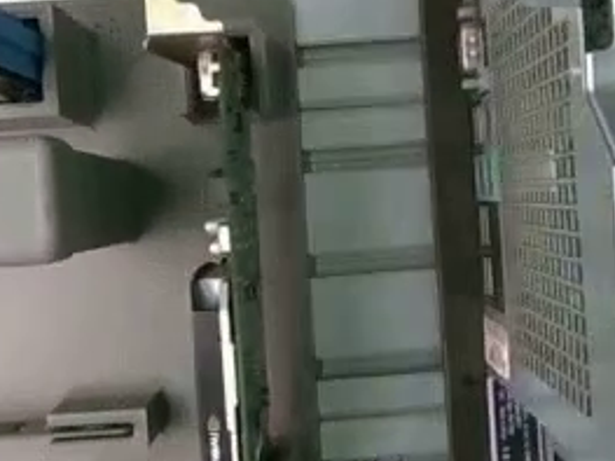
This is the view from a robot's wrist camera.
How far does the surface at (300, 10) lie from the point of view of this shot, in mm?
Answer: About 348 millimetres from the camera.
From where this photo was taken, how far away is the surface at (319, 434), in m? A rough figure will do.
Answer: The camera is 0.36 metres from the surface at (319, 434).
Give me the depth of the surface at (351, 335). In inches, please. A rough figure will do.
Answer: 14 inches or so.
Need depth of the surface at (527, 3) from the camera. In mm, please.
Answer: Roughly 195 millimetres.
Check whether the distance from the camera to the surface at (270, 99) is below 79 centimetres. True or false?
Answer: True
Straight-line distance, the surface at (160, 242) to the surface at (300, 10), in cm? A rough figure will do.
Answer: They're about 10 centimetres apart.
